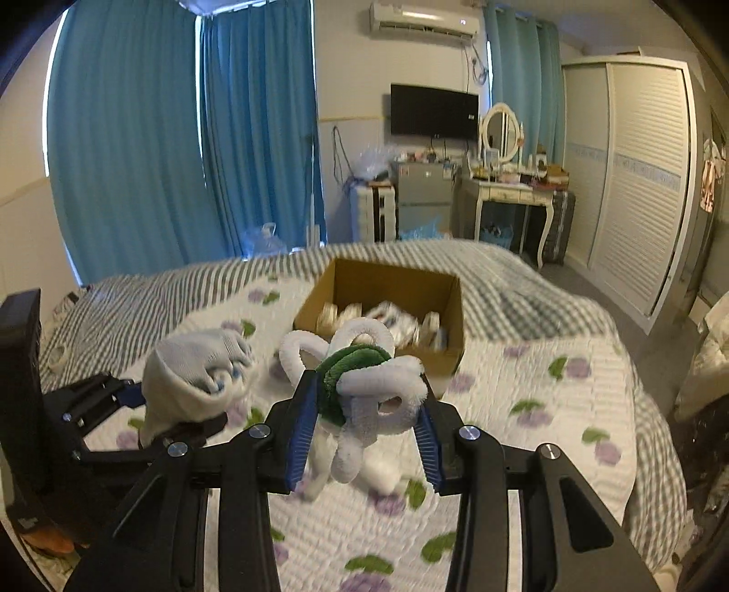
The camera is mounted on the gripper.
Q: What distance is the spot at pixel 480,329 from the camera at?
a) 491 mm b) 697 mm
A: a)
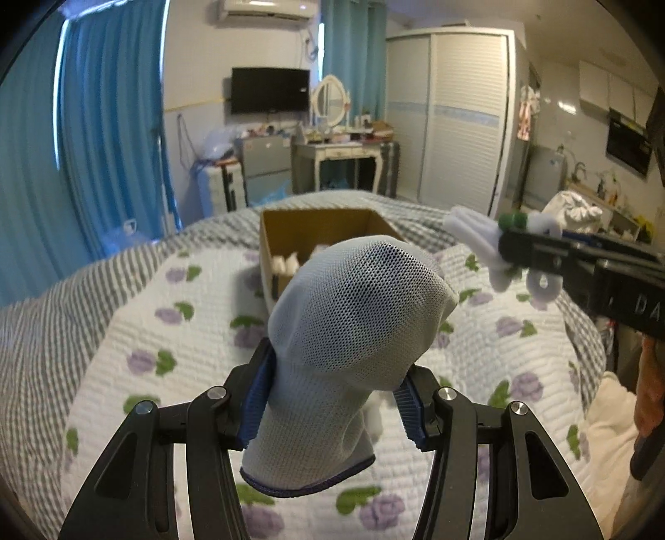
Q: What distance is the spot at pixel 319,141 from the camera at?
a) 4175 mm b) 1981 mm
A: b)
